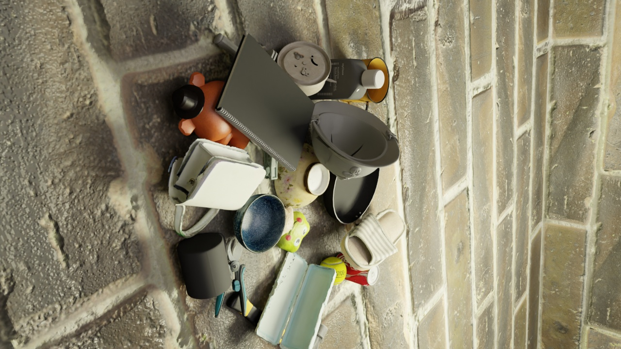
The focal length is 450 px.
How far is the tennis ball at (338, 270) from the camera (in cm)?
106.0
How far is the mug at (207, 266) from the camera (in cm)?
78.3
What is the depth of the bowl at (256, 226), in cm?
85.4
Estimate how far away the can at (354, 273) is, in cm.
109.7
